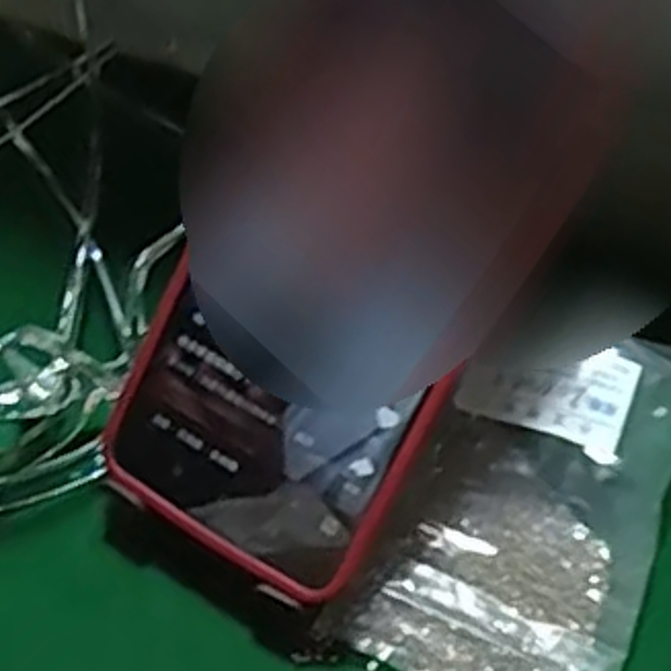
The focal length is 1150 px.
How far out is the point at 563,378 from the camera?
32.1 cm

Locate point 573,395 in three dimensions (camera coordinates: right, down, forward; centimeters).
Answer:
(6.6, 1.6, 31.8)

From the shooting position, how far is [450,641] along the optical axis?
0.31 m

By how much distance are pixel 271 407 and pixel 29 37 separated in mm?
228

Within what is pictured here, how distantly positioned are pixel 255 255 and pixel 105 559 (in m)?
0.10

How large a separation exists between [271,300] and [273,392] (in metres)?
0.02

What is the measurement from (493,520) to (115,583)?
0.11 m

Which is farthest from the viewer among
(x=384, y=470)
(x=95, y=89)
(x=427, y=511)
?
(x=95, y=89)

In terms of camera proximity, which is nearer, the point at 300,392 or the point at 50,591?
the point at 300,392

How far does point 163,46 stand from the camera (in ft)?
1.45

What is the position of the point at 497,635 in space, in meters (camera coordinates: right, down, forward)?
(0.043, 0.080, 0.307)

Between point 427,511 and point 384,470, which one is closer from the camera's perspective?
point 384,470

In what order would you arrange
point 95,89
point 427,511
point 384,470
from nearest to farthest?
point 384,470
point 427,511
point 95,89

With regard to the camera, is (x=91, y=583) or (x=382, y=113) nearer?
(x=382, y=113)

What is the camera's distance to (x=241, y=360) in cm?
30.3

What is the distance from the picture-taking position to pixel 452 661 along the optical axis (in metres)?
0.31

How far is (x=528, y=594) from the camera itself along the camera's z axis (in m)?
0.31

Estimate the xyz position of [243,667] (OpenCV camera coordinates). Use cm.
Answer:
(-2.5, 9.0, 31.4)

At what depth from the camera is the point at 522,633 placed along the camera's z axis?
30.7cm

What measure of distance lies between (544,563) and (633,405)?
5.0 cm

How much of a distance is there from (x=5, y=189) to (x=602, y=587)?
23.1cm

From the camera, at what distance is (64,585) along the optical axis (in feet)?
1.09

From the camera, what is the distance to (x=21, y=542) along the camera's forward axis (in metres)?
0.33
